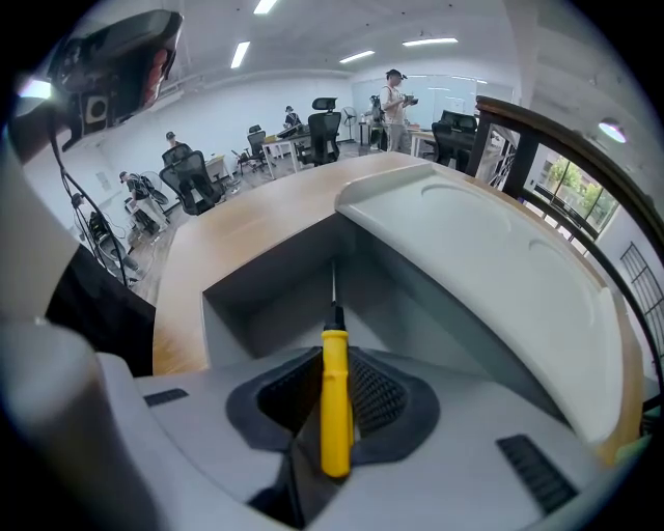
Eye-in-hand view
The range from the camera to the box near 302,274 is 14.4cm.
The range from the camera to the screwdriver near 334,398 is 8.4cm.
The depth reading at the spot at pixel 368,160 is 45.9cm.
